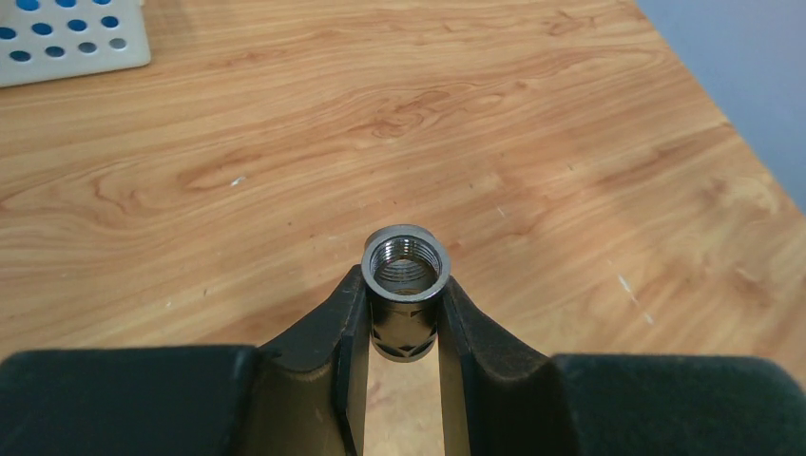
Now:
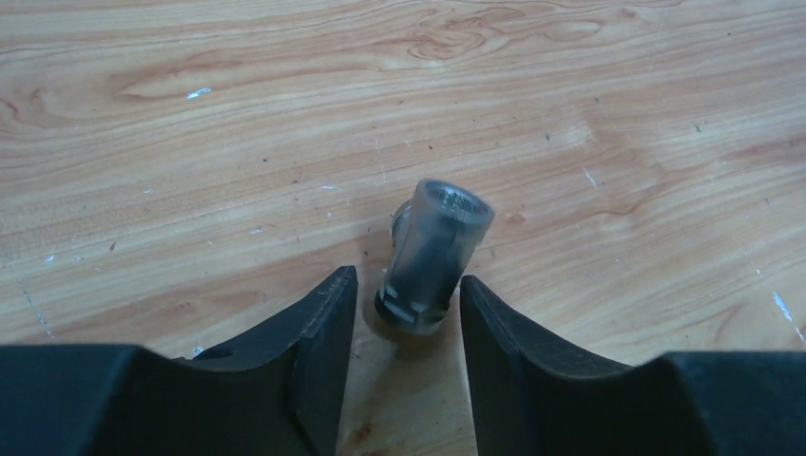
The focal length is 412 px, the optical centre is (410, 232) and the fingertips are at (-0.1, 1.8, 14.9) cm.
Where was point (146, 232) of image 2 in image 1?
[224, 280]
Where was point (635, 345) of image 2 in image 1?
[533, 318]
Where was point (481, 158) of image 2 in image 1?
[428, 206]
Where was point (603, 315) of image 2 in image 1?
[514, 301]
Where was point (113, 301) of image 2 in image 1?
[214, 326]
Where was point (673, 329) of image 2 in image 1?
[557, 305]
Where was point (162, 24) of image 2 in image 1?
[203, 132]
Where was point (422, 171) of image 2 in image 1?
[392, 219]
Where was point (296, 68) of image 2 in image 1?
[299, 155]
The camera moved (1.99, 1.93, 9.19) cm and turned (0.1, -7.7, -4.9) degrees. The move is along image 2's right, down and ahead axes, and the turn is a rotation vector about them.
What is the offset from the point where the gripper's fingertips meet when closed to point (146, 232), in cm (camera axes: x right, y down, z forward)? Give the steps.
In image 1: (224, 280)
Lens distortion: small
Without the rotation = (224, 280) rotated by (-0.1, 7.7, 4.9) degrees = (284, 265)
Disparity in x = 284 − 146 = 138 px
Pixels from centre = 284 − 410 = -126 px
Depth = (focal length × move right − pixels from centre × move ahead) / disparity = (412 × 1.99 − (-126) × 9.19) / 138 = (819.88 − (-1157.94)) / 138 = 1977.82 / 138 = 14.3 cm
Right of the camera = (x − centre x) × depth / focal length = (146 − 410) × 14.3 / 412 = -9.2 cm
Down from the camera = (y − centre y) × depth / focal length = (232 − 232) × 14.3 / 412 = 0.0 cm
Offset = (right, down, depth) − fingertips = (-9.2, 0.0, 14.3) − (-0.1, 1.8, 14.9) = (-9.1, -1.8, -0.6) cm
Would the fingertips close on that exact spot? no
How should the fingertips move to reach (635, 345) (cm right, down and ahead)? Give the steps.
In image 1: (533, 318)
Lens distortion: small
Without the rotation = (533, 318) rotated by (-0.1, 7.7, 4.9) degrees = (588, 336)
Disparity in x = 588 − 635 = -47 px
Pixels from centre = 588 − 410 = 178 px
Depth = (focal length × move right − pixels from centre × move ahead) / disparity = (412 × 1.99 − 178 × 9.19) / (-47) = (819.88 − 1635.82) / (-47) = -815.94 / (-47) = 17.4 cm
Right of the camera = (x − centre x) × depth / focal length = (635 − 410) × 17.4 / 412 = 9.5 cm
Down from the camera = (y − centre y) × depth / focal length = (345 − 232) × 17.4 / 412 = 4.8 cm
Offset = (right, down, depth) − fingertips = (9.5, 4.8, 17.4) − (-0.1, 1.8, 14.9) = (9.6, 3.0, 2.5) cm
Would the fingertips close on that exact spot? no
